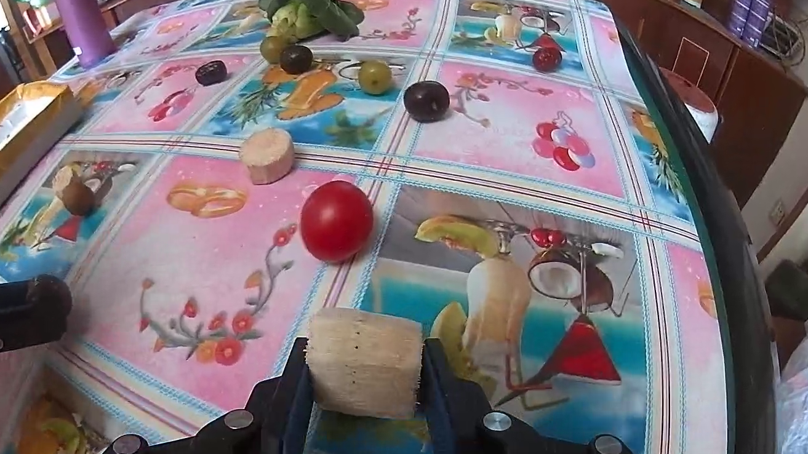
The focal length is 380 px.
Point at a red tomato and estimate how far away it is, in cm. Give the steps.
Location: (336, 220)
Edge pixels: (305, 248), (366, 195)
Apparent size = sqrt((366 - 305)**2 + (248 - 195)**2) = 81 px
Real size ~ 3.2 cm
Distance = focal length * real size / apparent size = 380 * 3.2 / 81 = 15.0 cm
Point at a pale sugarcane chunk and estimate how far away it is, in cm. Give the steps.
Location: (364, 363)
Edge pixels: (305, 357), (421, 368)
Apparent size = sqrt((421 - 305)**2 + (368 - 357)**2) = 117 px
Real size ~ 3.3 cm
Distance = focal length * real size / apparent size = 380 * 3.3 / 117 = 10.7 cm
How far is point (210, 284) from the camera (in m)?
0.16
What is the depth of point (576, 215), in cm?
16.6
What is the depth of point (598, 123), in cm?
21.3
